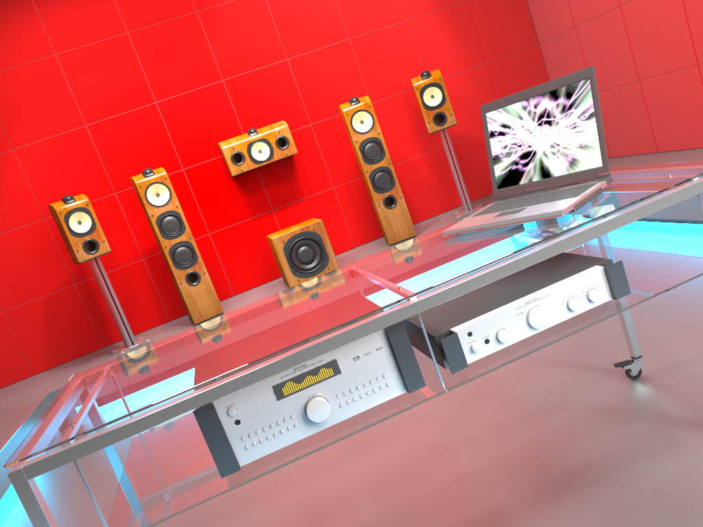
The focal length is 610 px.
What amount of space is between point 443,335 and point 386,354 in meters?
0.13

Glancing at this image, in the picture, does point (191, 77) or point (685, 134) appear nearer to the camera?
point (685, 134)

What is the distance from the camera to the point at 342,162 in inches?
184

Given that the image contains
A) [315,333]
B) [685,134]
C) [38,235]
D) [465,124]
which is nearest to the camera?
[315,333]

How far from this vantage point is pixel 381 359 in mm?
1207

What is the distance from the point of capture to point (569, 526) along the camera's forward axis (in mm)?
1419

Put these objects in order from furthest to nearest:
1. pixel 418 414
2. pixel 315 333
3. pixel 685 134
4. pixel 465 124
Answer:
pixel 465 124
pixel 685 134
pixel 418 414
pixel 315 333

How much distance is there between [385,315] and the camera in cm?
115

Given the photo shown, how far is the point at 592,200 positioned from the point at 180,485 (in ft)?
3.55

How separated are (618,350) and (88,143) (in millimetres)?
3649

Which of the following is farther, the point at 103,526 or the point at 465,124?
the point at 465,124

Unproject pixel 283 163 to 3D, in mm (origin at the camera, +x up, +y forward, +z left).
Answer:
(748, 4559, 511)

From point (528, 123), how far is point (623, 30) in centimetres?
298

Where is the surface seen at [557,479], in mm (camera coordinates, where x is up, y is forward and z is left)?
(-568, 1596, -539)

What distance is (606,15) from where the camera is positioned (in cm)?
411

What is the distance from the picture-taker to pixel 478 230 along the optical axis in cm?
148

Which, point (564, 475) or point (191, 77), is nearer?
point (564, 475)

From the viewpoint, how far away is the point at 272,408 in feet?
3.82

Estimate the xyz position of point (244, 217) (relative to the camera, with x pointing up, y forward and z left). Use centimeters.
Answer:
(34, 453, 80)

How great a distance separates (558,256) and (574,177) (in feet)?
0.73

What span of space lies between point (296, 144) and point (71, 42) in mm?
1673

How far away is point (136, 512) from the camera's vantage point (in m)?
1.17

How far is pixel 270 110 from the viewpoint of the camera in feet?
14.8
